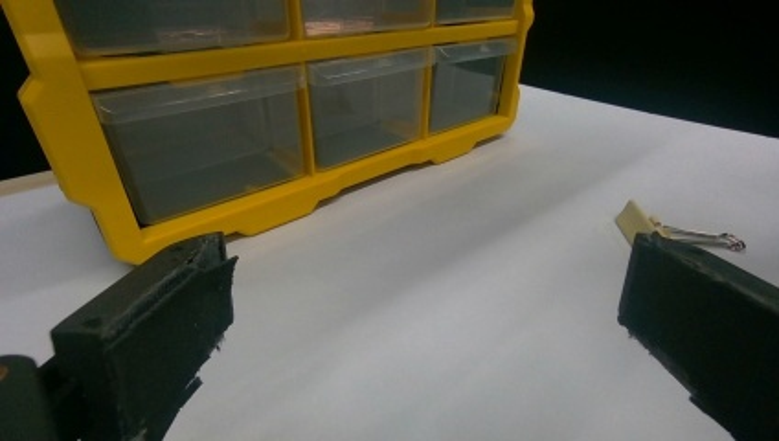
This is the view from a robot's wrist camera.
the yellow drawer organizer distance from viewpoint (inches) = 8.9
